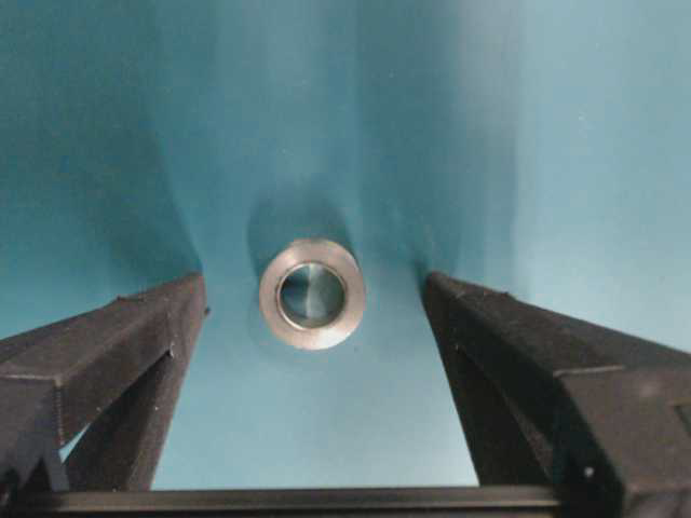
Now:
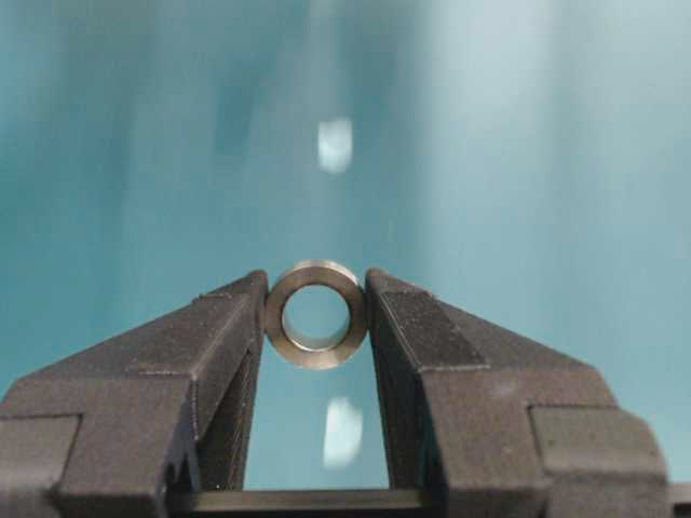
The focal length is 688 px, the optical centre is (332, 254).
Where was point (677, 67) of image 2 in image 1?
out of view
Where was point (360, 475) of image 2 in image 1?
[353, 357]
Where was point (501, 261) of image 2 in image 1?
[566, 55]
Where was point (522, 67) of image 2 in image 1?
out of view
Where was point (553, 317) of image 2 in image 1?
[634, 140]
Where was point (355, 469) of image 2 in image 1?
[347, 351]
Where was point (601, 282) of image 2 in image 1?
out of view
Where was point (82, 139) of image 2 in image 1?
out of view
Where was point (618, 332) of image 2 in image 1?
out of view
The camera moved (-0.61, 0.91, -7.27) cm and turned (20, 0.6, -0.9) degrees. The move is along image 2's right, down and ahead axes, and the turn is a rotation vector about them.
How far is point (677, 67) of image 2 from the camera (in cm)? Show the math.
Match in image 1: out of view, so can't triangulate
Estimated depth ≈ 24.7 cm
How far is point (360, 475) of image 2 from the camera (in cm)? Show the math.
Match in image 1: (353, 357)
Lens distortion: small
With the camera's turn undone = (353, 357) rotated by (-20, -0.6, 0.9) degrees = (344, 628)
Parallax in y = 628 − 475 = 153 px
Pixels from centre = 628 − 254 = 374 px
Depth = (focal length × move down − pixels from centre × move ahead) / parallax = (688 × 0.91 − 374 × (-7.27)) / 153 = (626.08 − (-2718.98)) / 153 = 3345.06 / 153 = 21.9 cm
